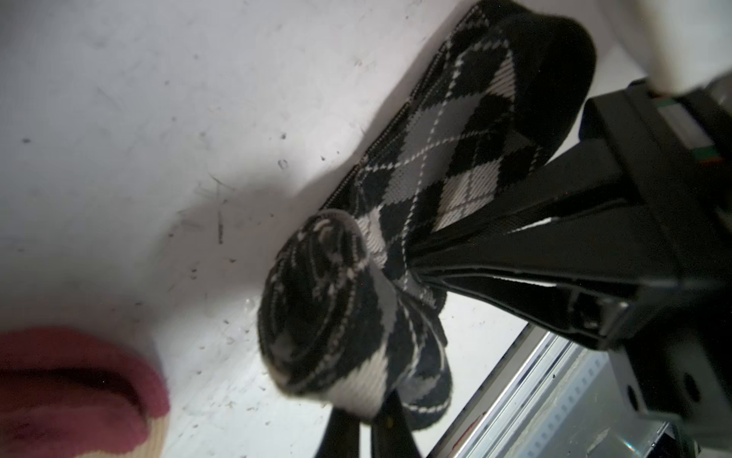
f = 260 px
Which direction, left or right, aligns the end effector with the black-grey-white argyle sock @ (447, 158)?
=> right
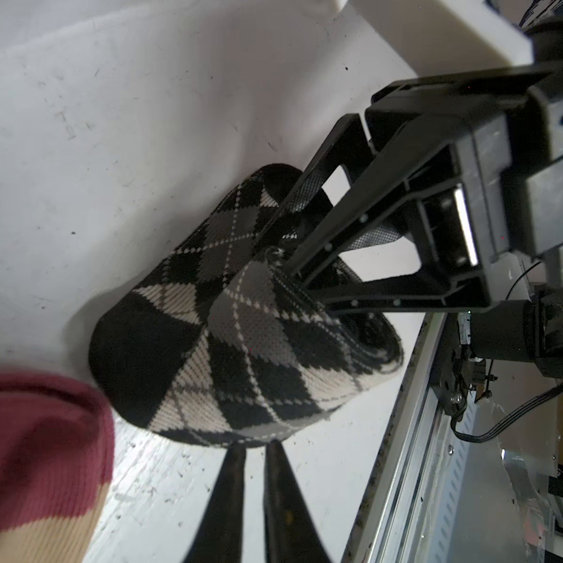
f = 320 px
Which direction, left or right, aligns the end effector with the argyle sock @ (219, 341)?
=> left
